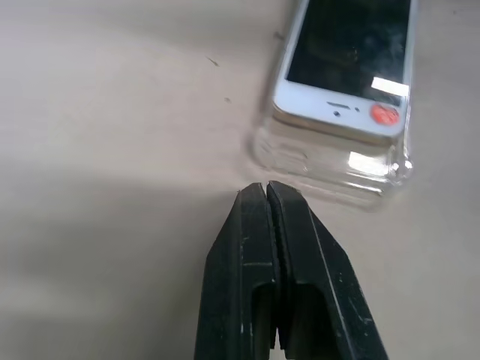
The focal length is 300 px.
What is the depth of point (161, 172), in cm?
10.6
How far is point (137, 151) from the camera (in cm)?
10.9
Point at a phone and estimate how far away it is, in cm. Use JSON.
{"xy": [343, 82], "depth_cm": 11.5}
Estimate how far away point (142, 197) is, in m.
0.10
